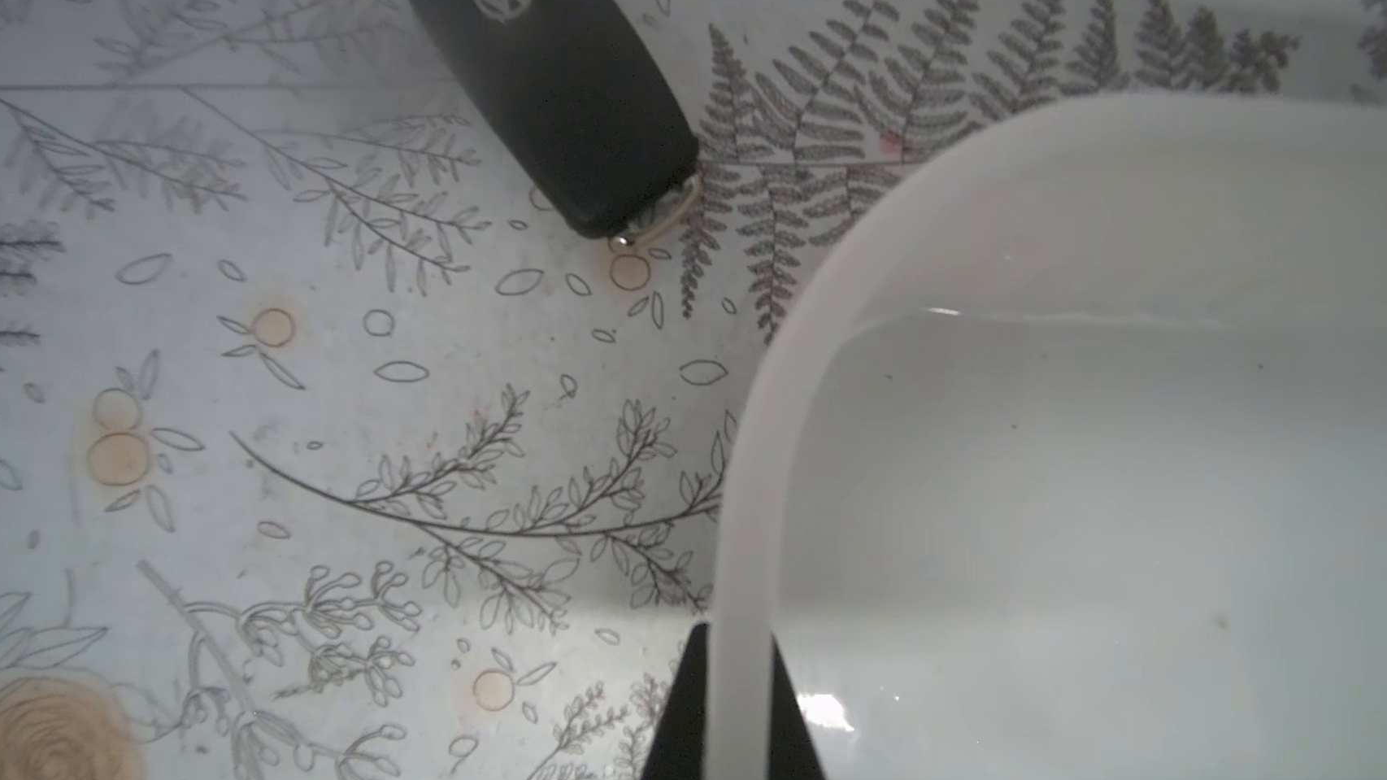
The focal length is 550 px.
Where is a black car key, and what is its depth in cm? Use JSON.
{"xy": [538, 43], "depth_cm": 10.6}
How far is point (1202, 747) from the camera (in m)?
0.118
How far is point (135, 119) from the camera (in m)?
0.119
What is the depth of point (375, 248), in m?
0.122
